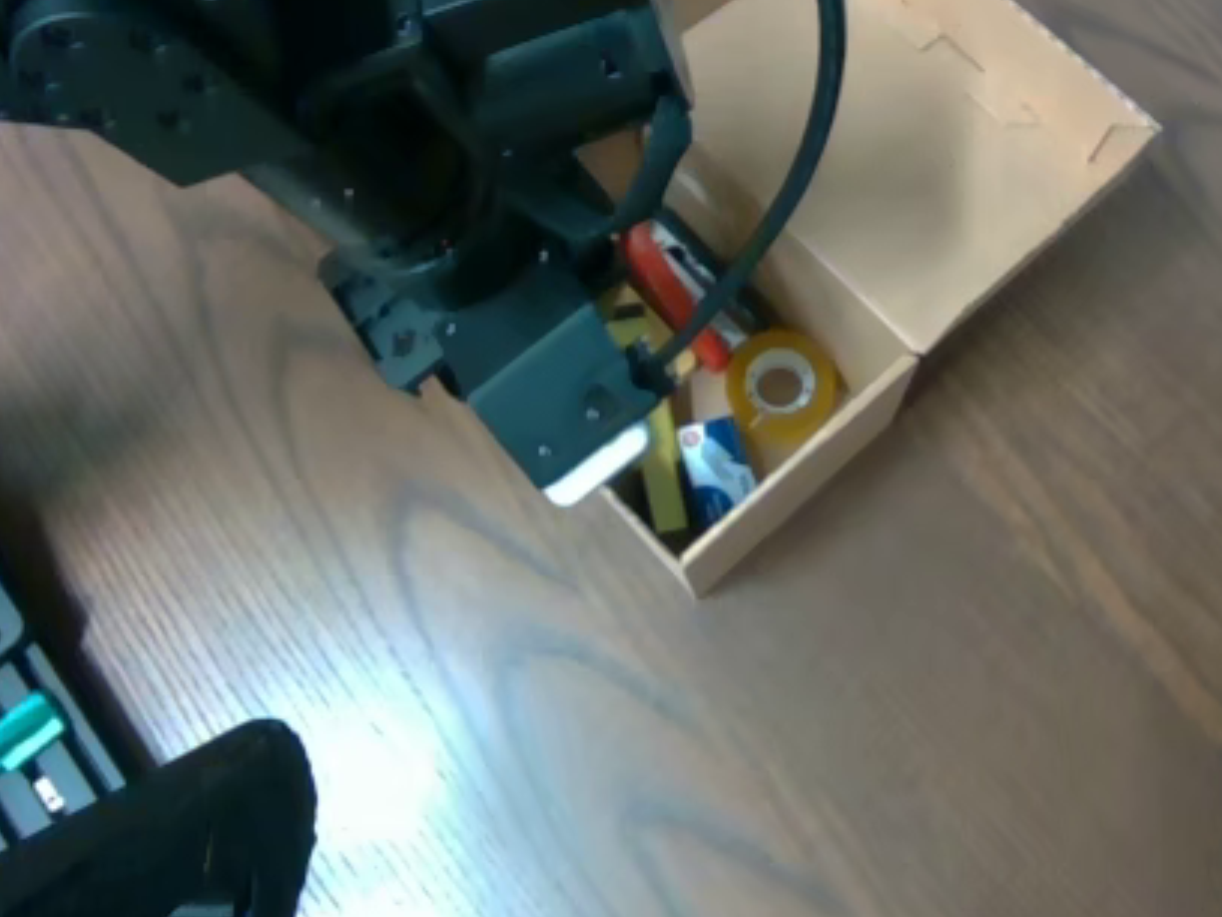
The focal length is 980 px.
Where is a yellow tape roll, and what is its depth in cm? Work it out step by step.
Location: (780, 382)
Edges: (741, 425), (818, 348)
Apparent span = √((818 − 741)² + (425 − 348)²) = 109 px
Real span ≈ 5.5 cm
Depth = focal length × real span / apparent span = 980 × 5.5 / 109 = 49.4 cm
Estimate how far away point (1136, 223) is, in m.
0.540
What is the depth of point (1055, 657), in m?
0.472
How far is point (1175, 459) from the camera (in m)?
0.501
